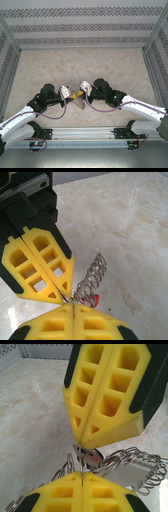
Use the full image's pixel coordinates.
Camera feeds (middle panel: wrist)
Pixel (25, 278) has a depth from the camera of 10.1 cm.
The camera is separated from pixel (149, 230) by 41.4 cm.
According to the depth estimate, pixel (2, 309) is 27.2 cm from the camera.
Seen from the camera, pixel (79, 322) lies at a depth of 6.7 cm.
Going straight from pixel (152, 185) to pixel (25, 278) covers 63.0 cm.
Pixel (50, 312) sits 7.6 cm from the camera.
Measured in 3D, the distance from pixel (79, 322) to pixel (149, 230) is 40.8 cm.
